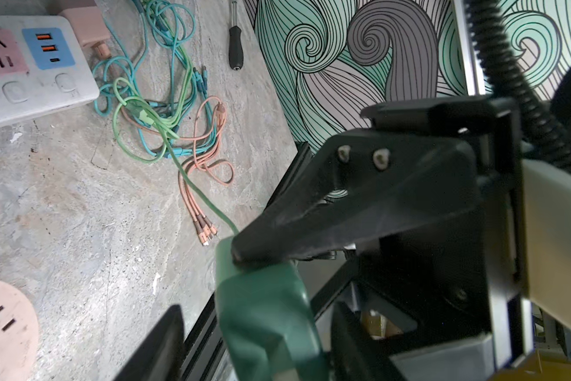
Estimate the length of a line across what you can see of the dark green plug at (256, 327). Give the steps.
True size ≈ 2.5 cm
Opposite edges: (223, 338), (311, 310)
Apparent size = √((311 − 223)² + (338 − 310)²) = 92 px
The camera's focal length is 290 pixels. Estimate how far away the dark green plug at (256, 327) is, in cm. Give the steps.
Depth = focal length × true size ÷ apparent size = 290 × 2.5 ÷ 92 = 7.9 cm
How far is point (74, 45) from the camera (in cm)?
28.7
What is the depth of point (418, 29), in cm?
62.2
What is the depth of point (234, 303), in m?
0.081
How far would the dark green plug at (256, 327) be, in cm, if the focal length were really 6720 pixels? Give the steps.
Depth = focal length × true size ÷ apparent size = 6720 × 2.5 ÷ 92 = 182.6 cm
